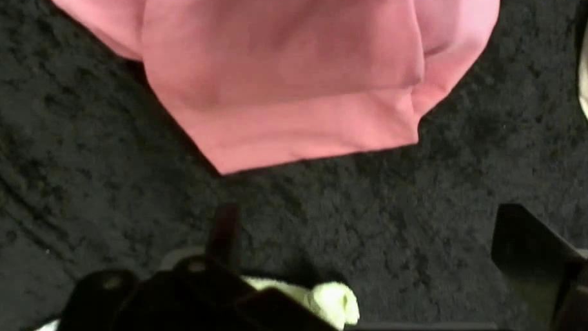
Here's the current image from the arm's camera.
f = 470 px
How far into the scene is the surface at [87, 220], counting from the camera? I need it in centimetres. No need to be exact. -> Close to 29 centimetres.
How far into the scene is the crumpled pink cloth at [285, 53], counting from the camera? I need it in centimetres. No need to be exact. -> Close to 22 centimetres.
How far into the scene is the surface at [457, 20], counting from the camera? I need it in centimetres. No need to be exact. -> Close to 23 centimetres.
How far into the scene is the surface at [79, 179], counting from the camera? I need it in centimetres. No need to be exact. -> Close to 28 centimetres.
